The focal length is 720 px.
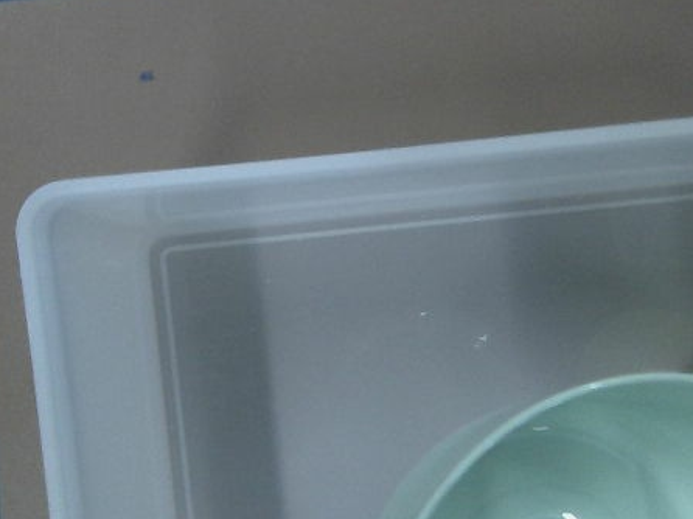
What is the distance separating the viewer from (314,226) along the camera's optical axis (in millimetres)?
300

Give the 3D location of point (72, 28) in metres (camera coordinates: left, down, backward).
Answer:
(0.117, -0.098, -0.302)

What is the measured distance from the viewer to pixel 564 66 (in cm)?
30.7

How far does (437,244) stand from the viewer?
30.2 centimetres

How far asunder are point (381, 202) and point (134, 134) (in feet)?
0.35

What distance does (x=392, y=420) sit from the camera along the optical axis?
29.9 centimetres

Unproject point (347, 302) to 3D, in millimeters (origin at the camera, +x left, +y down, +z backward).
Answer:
(0, 18, -300)

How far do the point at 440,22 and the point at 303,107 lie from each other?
6.7 cm

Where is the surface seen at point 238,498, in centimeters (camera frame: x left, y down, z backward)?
(4.5, 9.9, -29.7)

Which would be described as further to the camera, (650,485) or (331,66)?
(331,66)

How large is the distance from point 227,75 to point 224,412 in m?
0.14

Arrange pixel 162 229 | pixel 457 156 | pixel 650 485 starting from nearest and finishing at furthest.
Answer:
1. pixel 457 156
2. pixel 650 485
3. pixel 162 229

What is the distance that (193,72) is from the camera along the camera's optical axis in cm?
30.3

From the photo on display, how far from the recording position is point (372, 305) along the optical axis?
300mm

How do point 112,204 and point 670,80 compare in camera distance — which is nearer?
point 112,204

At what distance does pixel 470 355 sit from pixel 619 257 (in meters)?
0.07

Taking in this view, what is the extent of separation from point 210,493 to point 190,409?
3.6cm

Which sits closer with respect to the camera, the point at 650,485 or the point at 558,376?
the point at 650,485

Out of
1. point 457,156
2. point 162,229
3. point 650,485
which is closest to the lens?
point 457,156

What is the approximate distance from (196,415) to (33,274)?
11.7 centimetres

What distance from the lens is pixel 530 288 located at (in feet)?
0.99

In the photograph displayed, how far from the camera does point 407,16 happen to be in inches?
12.04

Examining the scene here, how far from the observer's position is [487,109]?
305 millimetres
